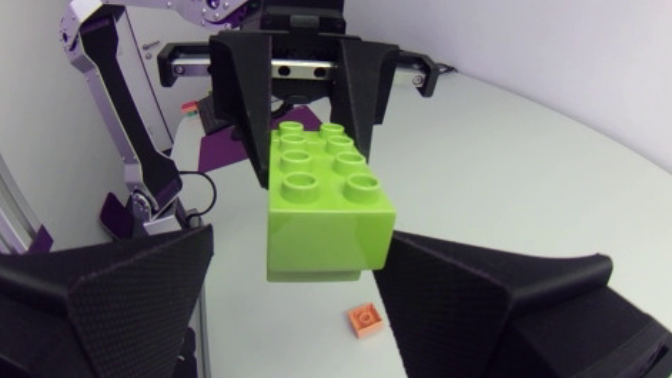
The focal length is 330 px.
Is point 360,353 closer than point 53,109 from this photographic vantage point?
Yes

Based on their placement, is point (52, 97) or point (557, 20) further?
point (52, 97)

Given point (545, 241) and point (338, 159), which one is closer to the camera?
point (338, 159)

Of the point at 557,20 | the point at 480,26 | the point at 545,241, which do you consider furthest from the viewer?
the point at 480,26

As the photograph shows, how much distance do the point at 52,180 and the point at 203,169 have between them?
1115 millimetres

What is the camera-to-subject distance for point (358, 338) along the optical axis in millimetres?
354

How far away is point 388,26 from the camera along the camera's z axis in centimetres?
130.8

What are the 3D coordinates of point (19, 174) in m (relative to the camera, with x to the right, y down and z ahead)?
(-1.346, -0.006, 0.898)

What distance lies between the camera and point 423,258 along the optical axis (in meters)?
0.08

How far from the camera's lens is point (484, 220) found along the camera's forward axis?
0.47 m

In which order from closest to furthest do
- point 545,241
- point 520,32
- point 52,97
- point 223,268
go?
point 545,241
point 223,268
point 520,32
point 52,97

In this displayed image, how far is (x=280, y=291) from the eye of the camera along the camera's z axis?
430 millimetres

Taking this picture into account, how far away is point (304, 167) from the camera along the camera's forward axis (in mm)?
92

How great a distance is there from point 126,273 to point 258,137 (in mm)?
67

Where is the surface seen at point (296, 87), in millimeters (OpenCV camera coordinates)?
(-22, -58, 179)

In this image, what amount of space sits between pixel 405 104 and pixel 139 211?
71.7 centimetres

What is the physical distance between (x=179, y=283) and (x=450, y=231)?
440mm

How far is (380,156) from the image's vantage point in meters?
0.68

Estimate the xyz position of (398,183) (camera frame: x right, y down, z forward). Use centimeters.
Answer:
(11.5, -0.9, 58.9)

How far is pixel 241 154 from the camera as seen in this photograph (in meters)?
0.80

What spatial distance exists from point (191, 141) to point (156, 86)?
1.83 meters

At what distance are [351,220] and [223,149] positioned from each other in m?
0.84

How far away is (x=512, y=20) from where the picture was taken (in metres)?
0.69
